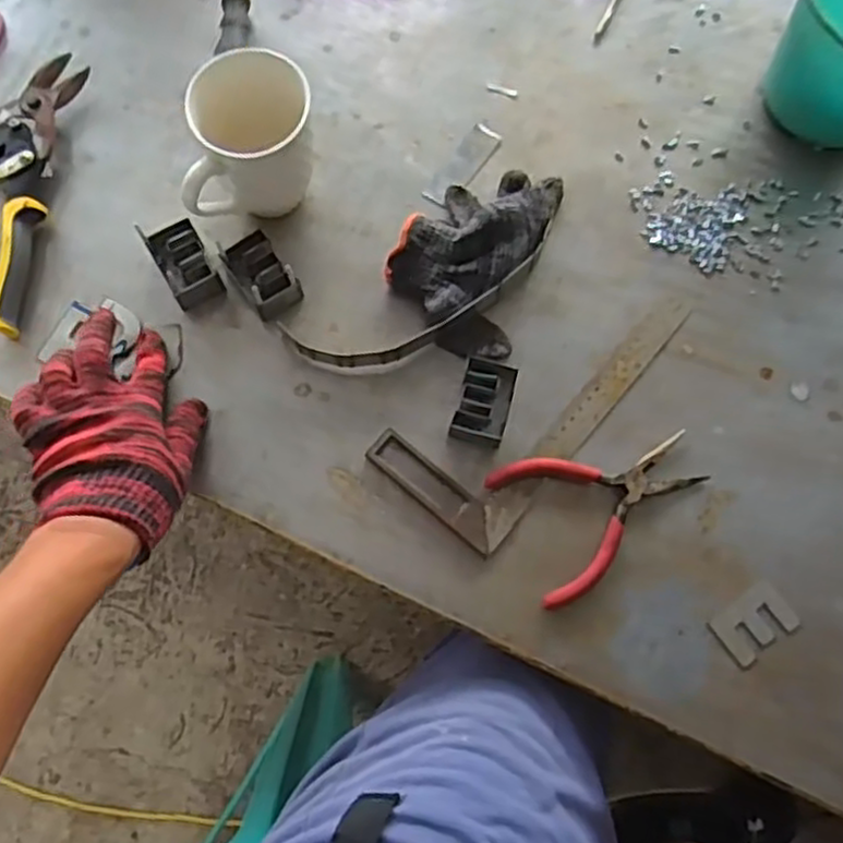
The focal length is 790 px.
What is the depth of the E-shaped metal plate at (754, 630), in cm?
54.2
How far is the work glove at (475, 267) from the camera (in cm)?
59.3
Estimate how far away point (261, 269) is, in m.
0.57
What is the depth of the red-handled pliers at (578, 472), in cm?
55.4
